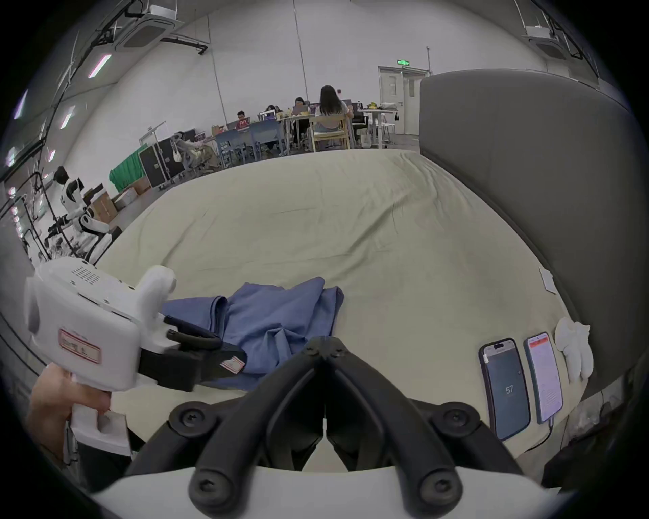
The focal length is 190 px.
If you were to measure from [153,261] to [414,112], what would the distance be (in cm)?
696.3

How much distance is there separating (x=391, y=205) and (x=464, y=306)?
0.363 metres

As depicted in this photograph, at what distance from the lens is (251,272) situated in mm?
399

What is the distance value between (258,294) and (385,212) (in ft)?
1.304

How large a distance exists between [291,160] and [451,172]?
90.4 centimetres

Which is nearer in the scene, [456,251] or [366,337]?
[366,337]

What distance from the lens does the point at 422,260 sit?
14.52 inches

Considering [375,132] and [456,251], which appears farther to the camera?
[375,132]

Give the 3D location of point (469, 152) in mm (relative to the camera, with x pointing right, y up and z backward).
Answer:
(600, 446, -569)

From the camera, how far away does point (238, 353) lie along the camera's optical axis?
0.611 ft

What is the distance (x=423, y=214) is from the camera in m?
0.491

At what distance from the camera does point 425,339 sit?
25.3cm

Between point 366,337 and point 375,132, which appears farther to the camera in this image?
point 375,132

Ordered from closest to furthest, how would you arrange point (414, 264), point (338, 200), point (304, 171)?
1. point (414, 264)
2. point (338, 200)
3. point (304, 171)

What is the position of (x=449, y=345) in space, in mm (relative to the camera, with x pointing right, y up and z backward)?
(191, -132, -237)

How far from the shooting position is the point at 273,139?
8.761ft

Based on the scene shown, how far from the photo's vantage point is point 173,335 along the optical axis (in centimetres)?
13.4

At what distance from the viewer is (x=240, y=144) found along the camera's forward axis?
300.2cm

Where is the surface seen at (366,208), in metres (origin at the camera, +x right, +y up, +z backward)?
(0.122, 0.147, -0.535)

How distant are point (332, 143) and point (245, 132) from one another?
173.5 centimetres

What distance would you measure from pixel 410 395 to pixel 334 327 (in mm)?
153

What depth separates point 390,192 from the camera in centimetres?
60.6

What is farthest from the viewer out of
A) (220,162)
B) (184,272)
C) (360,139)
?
(220,162)
